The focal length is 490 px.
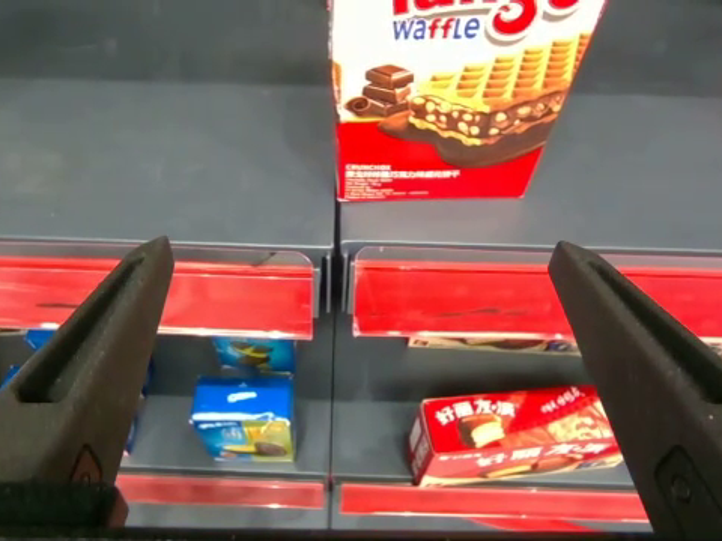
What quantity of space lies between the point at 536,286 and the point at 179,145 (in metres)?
0.205

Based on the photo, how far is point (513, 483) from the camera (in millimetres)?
560

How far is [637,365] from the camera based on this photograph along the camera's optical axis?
9.3 centimetres

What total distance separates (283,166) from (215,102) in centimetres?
7.4

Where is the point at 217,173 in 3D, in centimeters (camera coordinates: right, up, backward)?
(-7.8, 5.2, -26.0)

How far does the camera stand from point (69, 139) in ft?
0.897

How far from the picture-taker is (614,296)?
10.4cm

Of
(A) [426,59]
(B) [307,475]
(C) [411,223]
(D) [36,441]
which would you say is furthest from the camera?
(B) [307,475]

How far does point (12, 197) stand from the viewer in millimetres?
244

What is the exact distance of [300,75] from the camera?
319 millimetres

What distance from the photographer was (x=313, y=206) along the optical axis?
0.812 ft

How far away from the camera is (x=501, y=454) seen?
489mm

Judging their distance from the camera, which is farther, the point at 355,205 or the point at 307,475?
the point at 307,475

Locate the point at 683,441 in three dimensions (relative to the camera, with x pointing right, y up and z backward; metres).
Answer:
(0.050, -0.027, -0.080)

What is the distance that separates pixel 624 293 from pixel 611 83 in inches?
10.67

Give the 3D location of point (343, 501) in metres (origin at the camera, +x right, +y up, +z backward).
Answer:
(-0.021, -0.266, -0.565)

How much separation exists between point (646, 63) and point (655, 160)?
10.1cm

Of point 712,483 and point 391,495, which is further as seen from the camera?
point 391,495

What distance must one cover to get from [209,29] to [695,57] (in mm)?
338

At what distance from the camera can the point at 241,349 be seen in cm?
57.3

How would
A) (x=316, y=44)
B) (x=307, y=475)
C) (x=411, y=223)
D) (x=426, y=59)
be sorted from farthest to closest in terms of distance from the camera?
1. (x=307, y=475)
2. (x=316, y=44)
3. (x=411, y=223)
4. (x=426, y=59)

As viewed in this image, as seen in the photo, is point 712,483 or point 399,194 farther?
point 399,194

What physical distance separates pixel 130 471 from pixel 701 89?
62.9 cm
